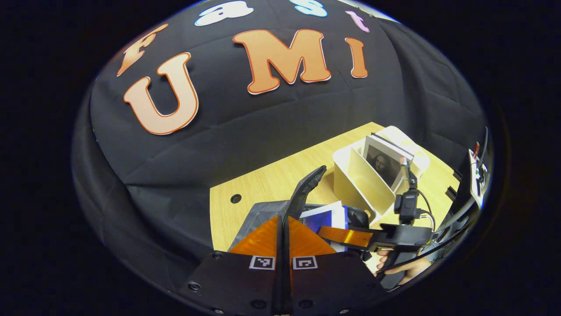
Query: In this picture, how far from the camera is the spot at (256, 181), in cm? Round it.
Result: Approximately 63 centimeters.
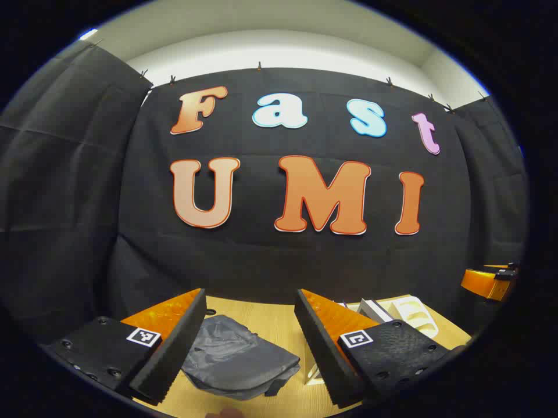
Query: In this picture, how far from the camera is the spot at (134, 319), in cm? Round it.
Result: Approximately 7 centimeters.
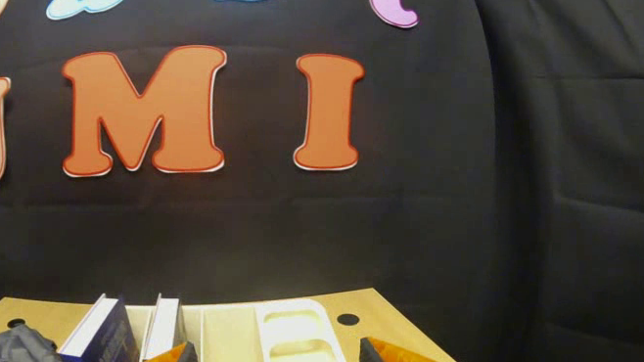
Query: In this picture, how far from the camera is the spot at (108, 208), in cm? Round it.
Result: Approximately 57 centimeters.
